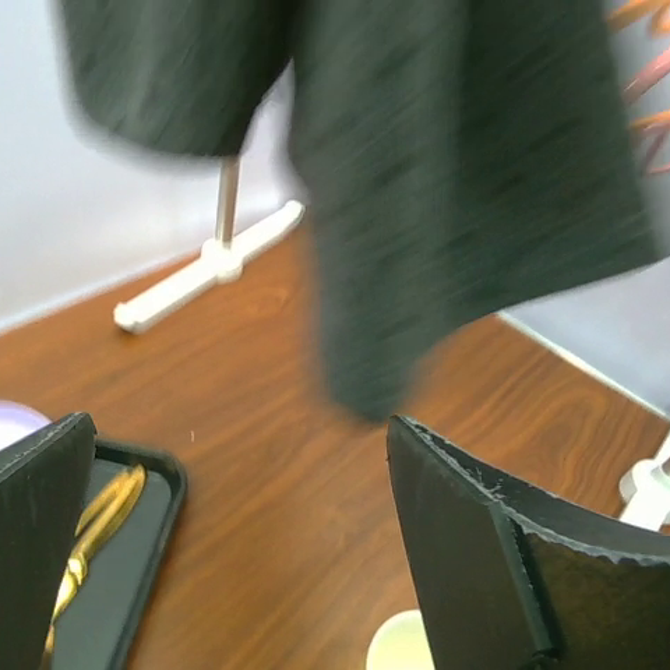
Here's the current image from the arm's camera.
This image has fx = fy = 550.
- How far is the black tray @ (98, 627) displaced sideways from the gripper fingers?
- left by 12.6 centimeters
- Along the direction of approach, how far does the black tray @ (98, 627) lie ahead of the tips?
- 3.4 centimeters
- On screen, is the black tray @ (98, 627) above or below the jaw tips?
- below
